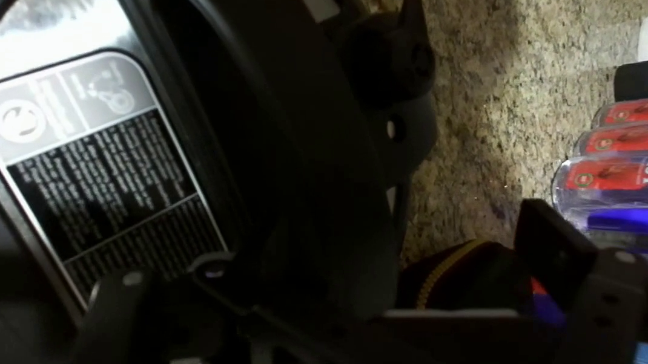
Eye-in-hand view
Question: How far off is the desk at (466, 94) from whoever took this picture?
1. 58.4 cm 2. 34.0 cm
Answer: 2

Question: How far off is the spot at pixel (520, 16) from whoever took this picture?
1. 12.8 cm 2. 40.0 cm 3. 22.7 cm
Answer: 2

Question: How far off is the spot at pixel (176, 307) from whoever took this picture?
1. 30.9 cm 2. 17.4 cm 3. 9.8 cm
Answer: 3

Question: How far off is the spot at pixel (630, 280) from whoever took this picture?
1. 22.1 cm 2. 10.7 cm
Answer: 2

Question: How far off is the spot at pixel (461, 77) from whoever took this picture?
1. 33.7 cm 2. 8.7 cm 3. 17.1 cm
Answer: 1

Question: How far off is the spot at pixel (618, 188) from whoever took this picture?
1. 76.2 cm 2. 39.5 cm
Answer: 2

